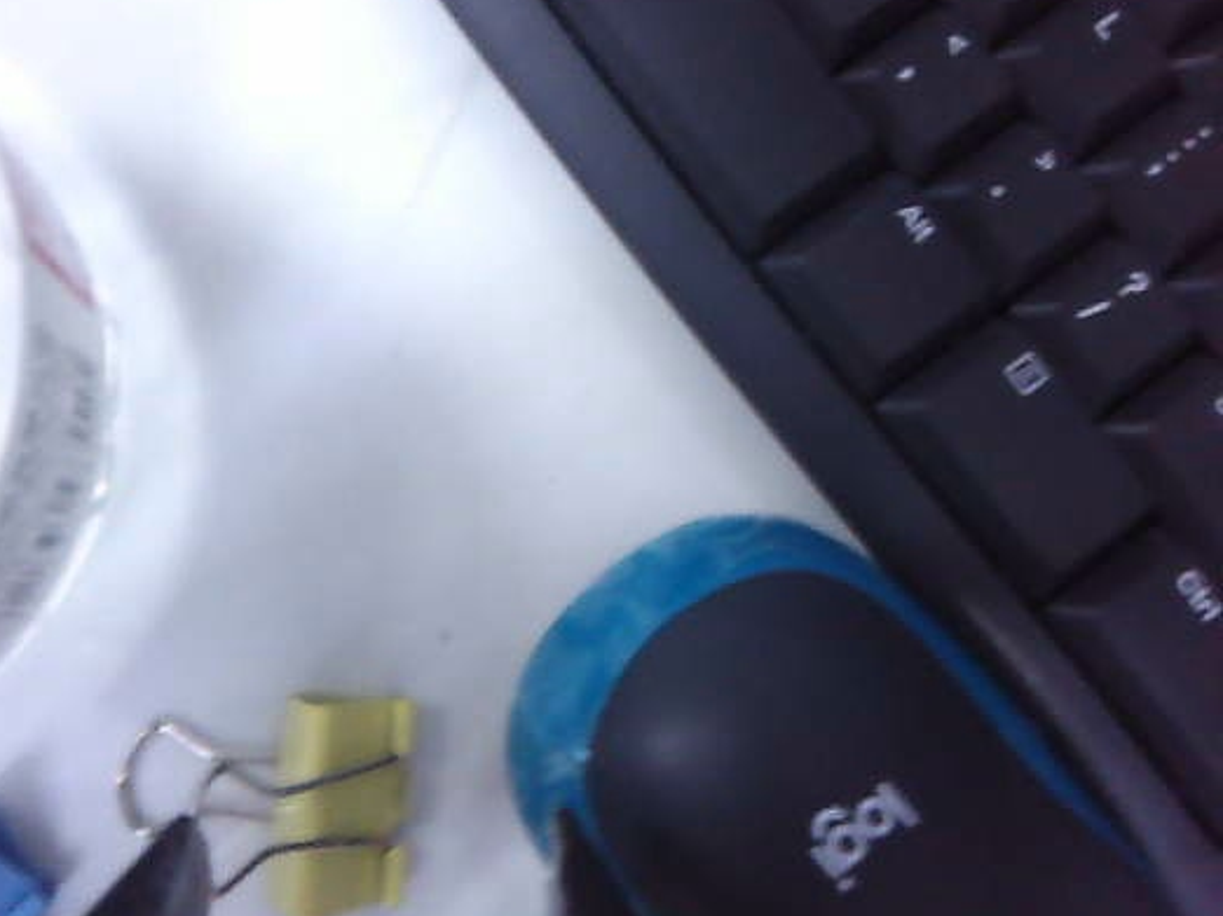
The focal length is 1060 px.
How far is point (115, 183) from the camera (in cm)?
15.1
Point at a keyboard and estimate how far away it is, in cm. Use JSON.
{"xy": [886, 104], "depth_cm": 14.0}
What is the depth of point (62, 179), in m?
0.150
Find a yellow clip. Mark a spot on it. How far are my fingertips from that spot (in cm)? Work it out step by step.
Where the fingertips would meet: pixel (387, 826), depth ≈ 9.6 cm
Yellow clip: pixel (329, 736), depth ≈ 13.5 cm
Ahead = object depth - fingertip depth = 13.5 - 9.6 = 3.9 cm
Right of the fingertips ≈ -1.1 cm
Down from the fingertips ≈ 0.4 cm
Straight-line distance = sqrt(ahead^2 + right^2 + down^2) = sqrt(3.9^2 + (-1.1)^2 + 0.4^2) = 4.1 cm
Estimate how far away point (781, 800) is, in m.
0.113
